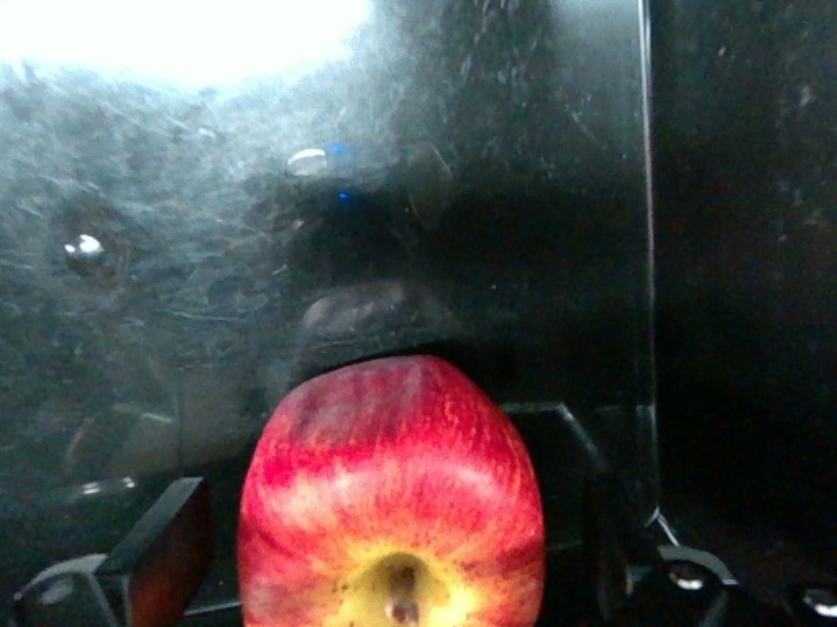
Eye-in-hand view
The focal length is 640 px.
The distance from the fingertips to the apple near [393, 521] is 2.0 in.
